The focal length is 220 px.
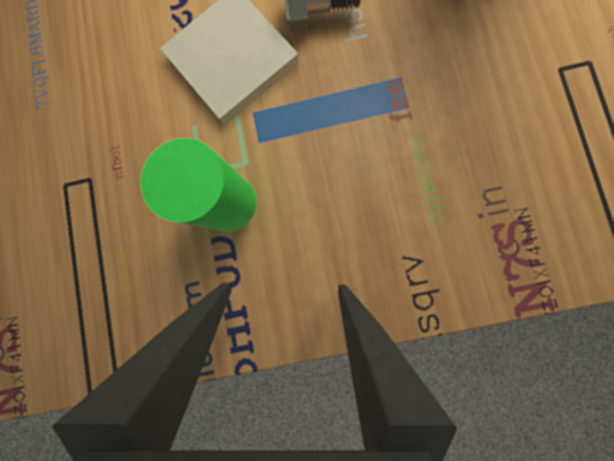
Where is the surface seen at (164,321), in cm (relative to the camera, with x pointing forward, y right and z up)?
(16.2, -10.4, -6.6)

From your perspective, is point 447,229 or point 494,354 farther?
point 494,354

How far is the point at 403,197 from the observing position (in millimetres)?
160

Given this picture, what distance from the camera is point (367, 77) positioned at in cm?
16.8

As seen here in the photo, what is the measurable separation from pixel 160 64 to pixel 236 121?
8.1 cm

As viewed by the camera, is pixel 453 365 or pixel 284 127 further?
pixel 453 365

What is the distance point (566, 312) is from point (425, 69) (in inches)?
43.96

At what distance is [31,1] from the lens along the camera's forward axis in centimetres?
18.9

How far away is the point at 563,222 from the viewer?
153mm

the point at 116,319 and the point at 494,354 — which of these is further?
the point at 494,354

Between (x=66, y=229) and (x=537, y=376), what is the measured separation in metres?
1.269

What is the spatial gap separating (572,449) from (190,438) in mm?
1336

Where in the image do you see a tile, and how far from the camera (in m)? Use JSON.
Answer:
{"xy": [230, 57], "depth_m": 0.165}

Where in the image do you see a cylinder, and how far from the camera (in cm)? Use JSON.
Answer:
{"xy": [196, 186], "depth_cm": 10.8}

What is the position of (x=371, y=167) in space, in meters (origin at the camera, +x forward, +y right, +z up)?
(0.163, 0.047, 0.046)

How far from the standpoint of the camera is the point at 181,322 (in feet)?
0.314

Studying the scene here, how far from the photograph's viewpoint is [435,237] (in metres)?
0.157

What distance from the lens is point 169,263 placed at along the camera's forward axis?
166 mm

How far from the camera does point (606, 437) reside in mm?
752
